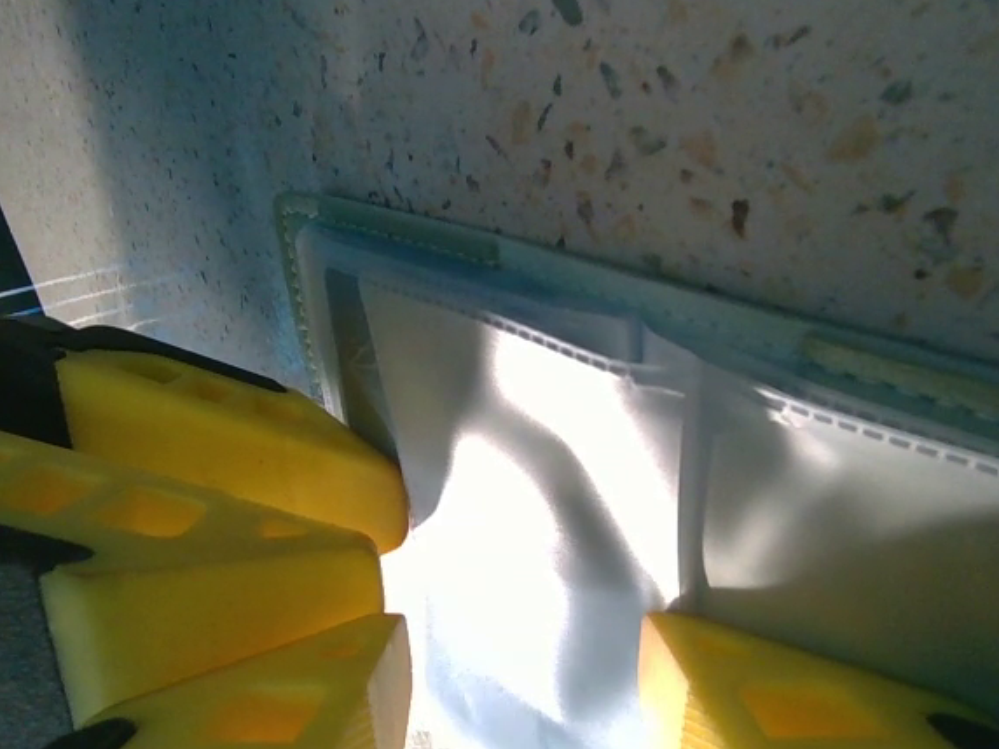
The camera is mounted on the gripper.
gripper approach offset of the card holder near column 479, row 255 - 0.03 meters
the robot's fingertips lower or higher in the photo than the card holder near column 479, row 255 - lower
